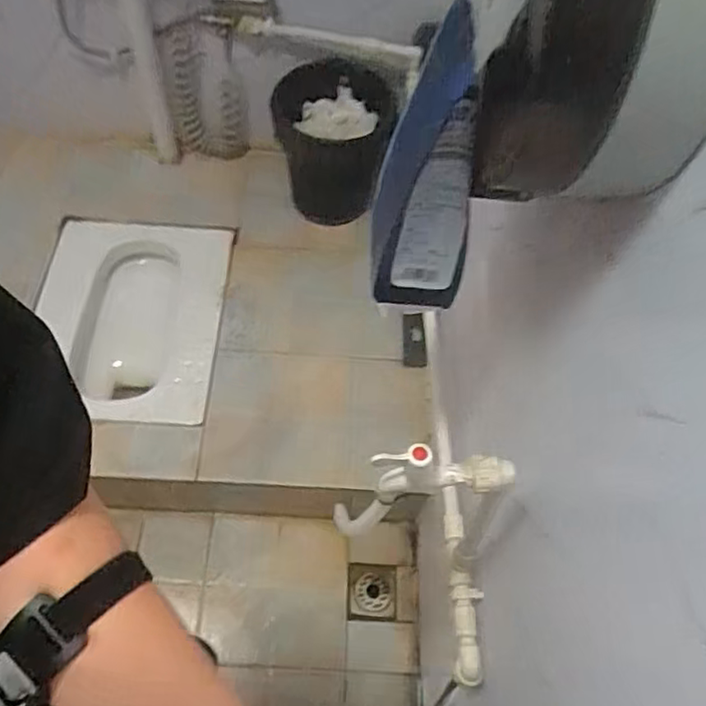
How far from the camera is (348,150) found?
135.3 cm

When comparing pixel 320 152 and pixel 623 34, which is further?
pixel 320 152

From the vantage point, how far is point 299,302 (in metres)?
1.511

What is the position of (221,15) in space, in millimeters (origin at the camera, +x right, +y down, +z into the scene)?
(-270, -693, 1300)

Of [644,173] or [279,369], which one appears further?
[279,369]

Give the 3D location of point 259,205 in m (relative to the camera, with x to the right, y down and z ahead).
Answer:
(-0.231, -0.365, 1.568)

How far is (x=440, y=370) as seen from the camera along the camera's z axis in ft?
3.713

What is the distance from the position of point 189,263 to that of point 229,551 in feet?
2.164

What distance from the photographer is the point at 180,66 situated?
1444 millimetres

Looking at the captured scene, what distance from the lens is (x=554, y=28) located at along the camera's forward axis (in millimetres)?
460

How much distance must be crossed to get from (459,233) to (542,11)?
0.217 m

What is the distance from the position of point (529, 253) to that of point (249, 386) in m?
0.746

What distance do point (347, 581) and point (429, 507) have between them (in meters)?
0.235

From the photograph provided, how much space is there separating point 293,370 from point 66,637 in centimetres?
109.4

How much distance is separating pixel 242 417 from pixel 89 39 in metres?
0.920

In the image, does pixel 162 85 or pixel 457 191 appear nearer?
pixel 457 191

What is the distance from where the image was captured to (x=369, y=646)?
51.32 inches

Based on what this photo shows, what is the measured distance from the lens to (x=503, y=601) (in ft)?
3.310

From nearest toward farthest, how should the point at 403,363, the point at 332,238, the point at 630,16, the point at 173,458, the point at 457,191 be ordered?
the point at 630,16 < the point at 457,191 < the point at 173,458 < the point at 403,363 < the point at 332,238

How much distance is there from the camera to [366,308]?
1464 mm

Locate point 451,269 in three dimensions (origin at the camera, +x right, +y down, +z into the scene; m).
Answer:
(0.102, -0.086, 0.663)

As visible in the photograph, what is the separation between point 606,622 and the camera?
94.6 cm

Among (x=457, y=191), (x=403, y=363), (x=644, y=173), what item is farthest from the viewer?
(x=403, y=363)
